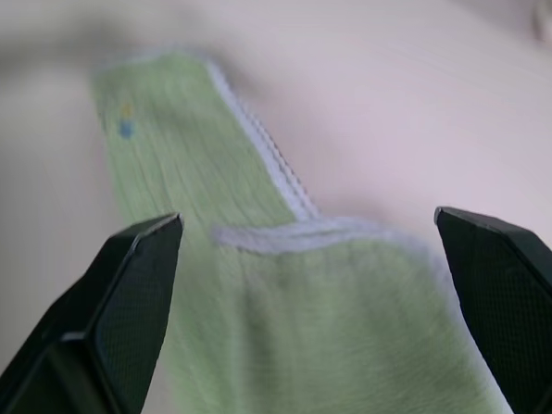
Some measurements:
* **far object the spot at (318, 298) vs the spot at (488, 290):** the spot at (318, 298)
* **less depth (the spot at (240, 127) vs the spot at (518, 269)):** the spot at (518, 269)
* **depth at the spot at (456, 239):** 92 millimeters
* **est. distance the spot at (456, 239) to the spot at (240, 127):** 209 millimeters
